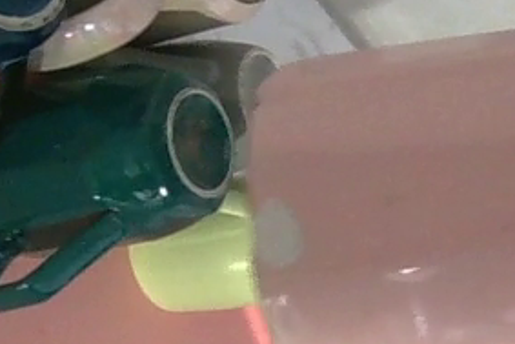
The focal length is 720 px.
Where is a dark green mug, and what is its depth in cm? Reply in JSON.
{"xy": [111, 155], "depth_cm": 28.3}
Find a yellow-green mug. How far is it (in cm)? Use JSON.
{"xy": [191, 270], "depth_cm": 40.6}
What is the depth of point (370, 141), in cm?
13.9
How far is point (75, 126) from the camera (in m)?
0.286
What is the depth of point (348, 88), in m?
0.145
